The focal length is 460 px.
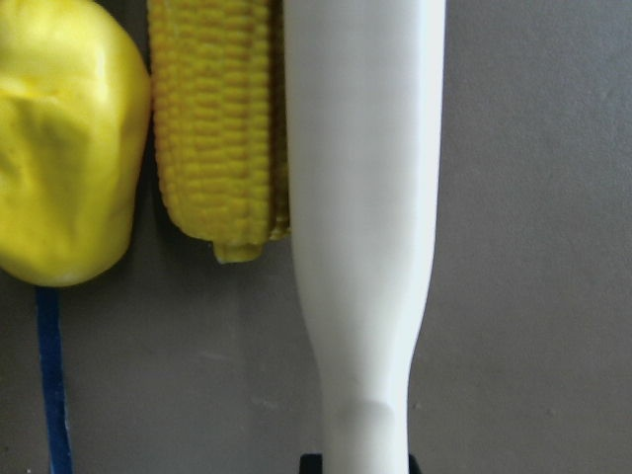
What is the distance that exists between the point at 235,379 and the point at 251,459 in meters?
0.044

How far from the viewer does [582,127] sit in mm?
189

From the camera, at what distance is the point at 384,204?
0.107m

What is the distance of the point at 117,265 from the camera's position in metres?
0.197

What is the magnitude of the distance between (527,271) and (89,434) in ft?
0.716

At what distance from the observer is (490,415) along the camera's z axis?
222mm

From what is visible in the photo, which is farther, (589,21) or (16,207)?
(589,21)

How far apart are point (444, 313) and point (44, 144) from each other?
0.171 m

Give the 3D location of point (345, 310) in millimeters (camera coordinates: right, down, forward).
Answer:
(7, 18, 109)

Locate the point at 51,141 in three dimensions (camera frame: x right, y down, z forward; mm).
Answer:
(-85, -30, 146)

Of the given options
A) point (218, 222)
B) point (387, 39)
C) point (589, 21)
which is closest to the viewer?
point (387, 39)

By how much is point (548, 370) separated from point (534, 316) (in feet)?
0.099

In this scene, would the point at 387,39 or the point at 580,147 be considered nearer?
the point at 387,39

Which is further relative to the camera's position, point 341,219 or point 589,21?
point 589,21

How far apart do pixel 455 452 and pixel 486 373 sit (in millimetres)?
45

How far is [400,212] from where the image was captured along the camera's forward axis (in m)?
0.108

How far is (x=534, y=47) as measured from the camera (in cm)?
18.0

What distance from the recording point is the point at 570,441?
0.746 ft

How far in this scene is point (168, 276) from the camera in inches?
7.84

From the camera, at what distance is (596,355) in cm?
21.7

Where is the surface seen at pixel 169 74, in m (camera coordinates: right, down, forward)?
(-0.048, -0.052, 0.147)

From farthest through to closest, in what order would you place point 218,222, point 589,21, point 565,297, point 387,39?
point 565,297 → point 589,21 → point 218,222 → point 387,39

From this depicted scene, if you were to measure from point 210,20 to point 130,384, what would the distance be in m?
0.163
